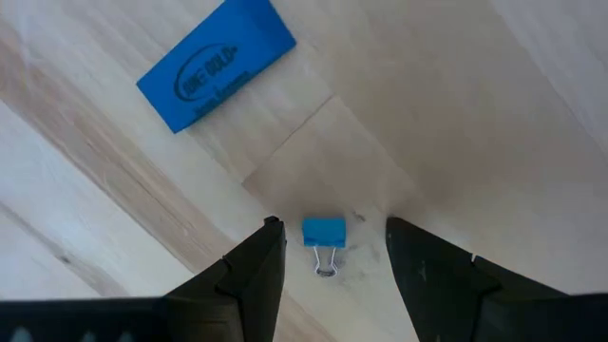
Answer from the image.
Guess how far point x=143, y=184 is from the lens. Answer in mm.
Estimated at 117 mm.
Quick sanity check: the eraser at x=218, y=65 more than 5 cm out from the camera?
yes
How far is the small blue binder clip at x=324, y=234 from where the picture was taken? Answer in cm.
I'd estimate 11.0 cm.
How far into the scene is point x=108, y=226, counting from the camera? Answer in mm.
Roughly 126 mm from the viewpoint.
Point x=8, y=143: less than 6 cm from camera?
no
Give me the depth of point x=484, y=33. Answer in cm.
8.5 cm or so.
